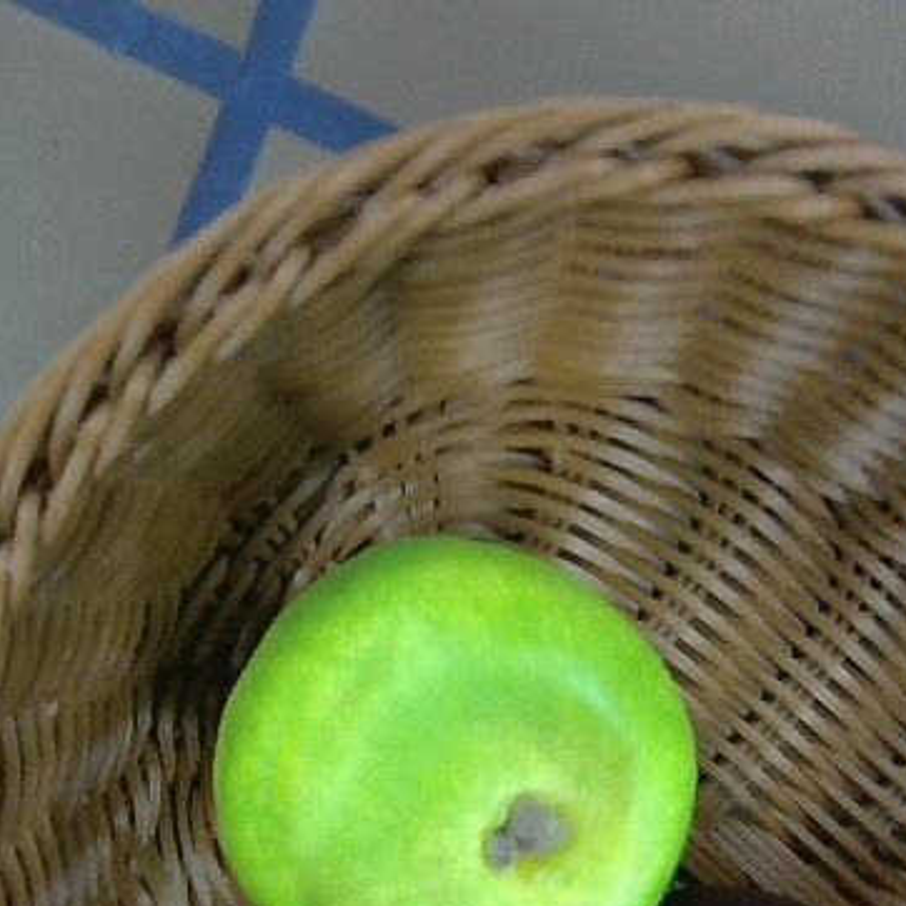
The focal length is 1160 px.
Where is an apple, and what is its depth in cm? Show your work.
Pixel: (456, 764)
Edge pixels: (248, 661), (664, 890)
Size in the image = sqrt((664 - 248)^2 + (890 - 661)^2) = 475 px
Physical size ≈ 7.9 cm
Depth = focal length * physical size / size in the image = 1160 * 7.9 / 475 = 19.3 cm
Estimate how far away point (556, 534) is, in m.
0.24
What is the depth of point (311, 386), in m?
0.20
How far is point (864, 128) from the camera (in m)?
0.23
